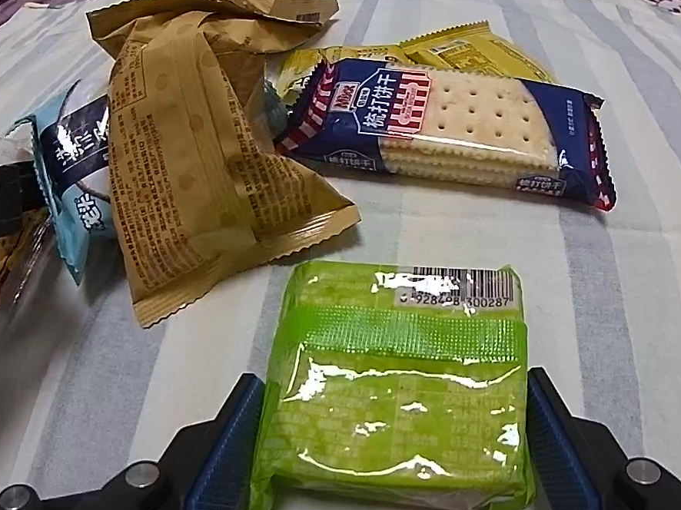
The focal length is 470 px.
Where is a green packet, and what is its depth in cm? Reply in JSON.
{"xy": [396, 373], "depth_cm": 10.4}
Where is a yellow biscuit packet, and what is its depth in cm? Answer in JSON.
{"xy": [208, 203], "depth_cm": 13.3}
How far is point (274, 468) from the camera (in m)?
0.09
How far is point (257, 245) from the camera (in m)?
0.15
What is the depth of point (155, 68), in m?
0.12
